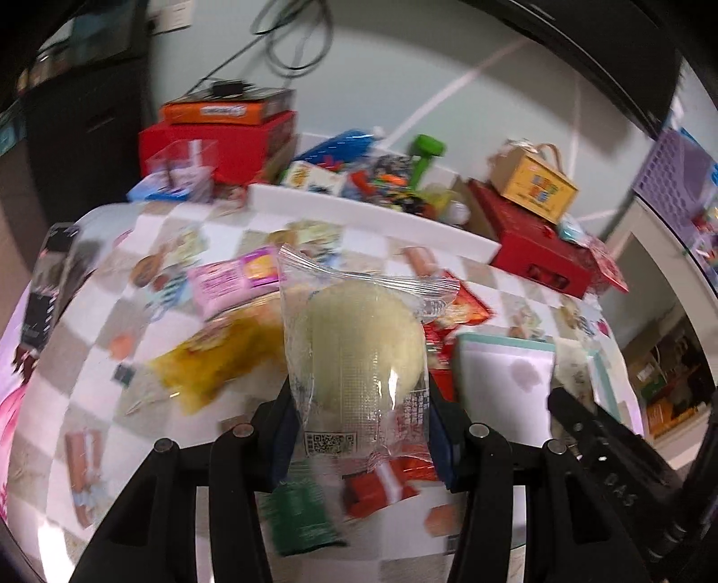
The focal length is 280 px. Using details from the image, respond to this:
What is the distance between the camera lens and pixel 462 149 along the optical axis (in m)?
0.56

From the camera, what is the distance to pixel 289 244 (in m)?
0.32

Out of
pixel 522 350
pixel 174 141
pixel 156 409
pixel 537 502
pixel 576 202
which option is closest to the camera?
pixel 537 502

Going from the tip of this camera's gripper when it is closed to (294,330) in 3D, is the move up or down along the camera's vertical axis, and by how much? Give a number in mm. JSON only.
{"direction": "up", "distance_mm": 27}

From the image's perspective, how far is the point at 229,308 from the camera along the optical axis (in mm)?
245

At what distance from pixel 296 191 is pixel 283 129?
0.24m

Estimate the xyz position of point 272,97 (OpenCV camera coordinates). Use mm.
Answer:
(-158, -390, 382)

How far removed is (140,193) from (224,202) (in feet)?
0.60

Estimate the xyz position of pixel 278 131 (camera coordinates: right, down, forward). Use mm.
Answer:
(-155, -349, 445)

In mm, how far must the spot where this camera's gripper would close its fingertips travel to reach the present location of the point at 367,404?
36

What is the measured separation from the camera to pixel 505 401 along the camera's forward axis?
26.6cm

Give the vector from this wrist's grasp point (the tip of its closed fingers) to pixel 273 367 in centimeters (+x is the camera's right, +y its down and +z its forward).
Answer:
(-7.5, 1.8, 10.5)

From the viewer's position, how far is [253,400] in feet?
0.70

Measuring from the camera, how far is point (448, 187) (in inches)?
24.76

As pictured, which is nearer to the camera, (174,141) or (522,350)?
(522,350)

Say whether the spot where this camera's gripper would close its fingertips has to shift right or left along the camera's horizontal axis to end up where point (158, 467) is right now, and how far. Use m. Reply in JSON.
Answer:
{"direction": "left", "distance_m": 0.057}

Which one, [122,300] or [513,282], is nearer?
[122,300]

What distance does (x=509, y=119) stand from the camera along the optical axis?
18.55 inches

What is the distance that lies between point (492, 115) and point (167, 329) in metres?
0.74

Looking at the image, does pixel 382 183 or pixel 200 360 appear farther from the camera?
pixel 382 183

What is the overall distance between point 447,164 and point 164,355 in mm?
690

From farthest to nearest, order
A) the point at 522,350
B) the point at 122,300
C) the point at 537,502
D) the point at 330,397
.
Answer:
the point at 522,350 → the point at 122,300 → the point at 330,397 → the point at 537,502

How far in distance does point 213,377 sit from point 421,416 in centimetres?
15.9

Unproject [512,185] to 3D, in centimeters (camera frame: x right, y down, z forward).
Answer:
(35.9, -28.5, 52.0)

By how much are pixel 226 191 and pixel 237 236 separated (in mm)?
248

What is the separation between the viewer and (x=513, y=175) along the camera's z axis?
50.1 cm

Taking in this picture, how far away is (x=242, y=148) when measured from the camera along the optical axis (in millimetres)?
404
